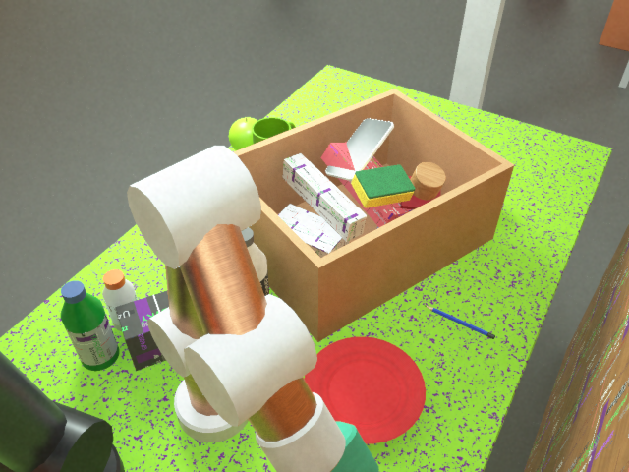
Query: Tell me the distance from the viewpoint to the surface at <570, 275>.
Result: 1972 mm
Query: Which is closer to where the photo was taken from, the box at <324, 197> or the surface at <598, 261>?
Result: the box at <324, 197>
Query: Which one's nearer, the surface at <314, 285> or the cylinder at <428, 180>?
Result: the surface at <314, 285>
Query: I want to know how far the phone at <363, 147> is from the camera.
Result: 1068 mm
